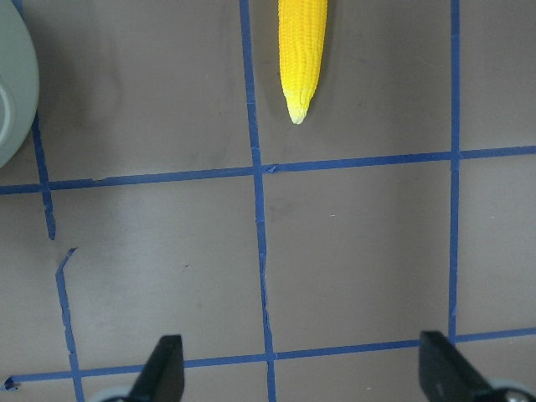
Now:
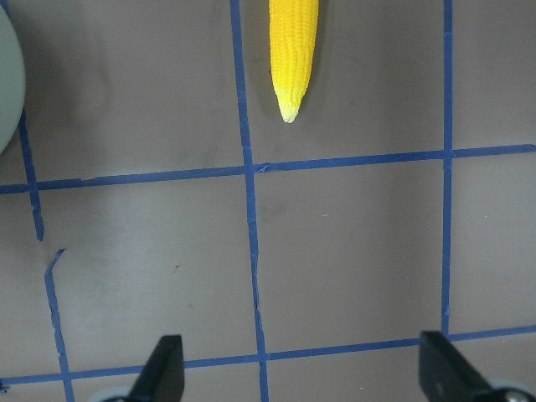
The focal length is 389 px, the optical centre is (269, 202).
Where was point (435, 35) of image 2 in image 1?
[443, 37]
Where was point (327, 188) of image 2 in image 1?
[335, 189]
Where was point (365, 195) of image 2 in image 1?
[373, 196]
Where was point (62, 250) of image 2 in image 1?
[73, 249]
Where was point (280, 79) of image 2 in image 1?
[289, 81]
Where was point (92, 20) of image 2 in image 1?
[105, 23]
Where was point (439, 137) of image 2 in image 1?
[446, 139]
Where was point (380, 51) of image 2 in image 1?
[388, 53]
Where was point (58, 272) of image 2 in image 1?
[69, 271]
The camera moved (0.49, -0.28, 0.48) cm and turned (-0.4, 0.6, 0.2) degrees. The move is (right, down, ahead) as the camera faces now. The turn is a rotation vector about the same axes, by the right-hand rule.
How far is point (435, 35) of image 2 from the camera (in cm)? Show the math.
Same point in image 1: (443, 37)
Lens distortion: small
Without the rotation = (443, 37) rotated by (0.4, -0.6, -0.2) degrees = (438, 34)
Parallax in x = 438 - 435 = 3 px, too small to triangulate
Depth by eye ≈ 43.5 cm
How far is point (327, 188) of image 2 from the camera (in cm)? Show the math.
Same point in image 1: (335, 189)
Lens distortion: small
Without the rotation = (335, 189) rotated by (0.4, -0.6, -0.2) degrees = (331, 186)
Parallax in x = 331 - 327 = 4 px, too small to triangulate
Depth by eye ≈ 45.9 cm
